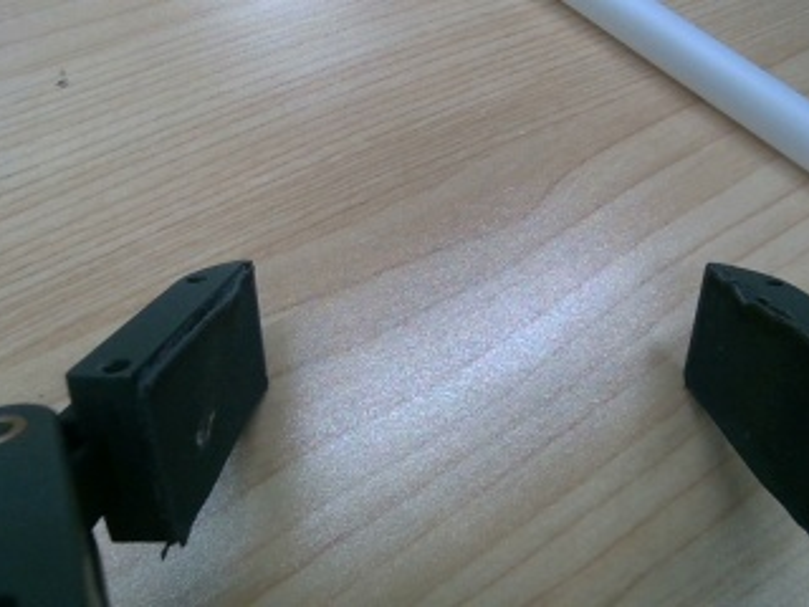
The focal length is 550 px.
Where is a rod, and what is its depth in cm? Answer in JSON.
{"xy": [792, 125], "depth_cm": 12.3}
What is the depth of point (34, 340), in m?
0.105
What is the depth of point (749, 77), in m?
0.127
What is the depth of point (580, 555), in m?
0.090
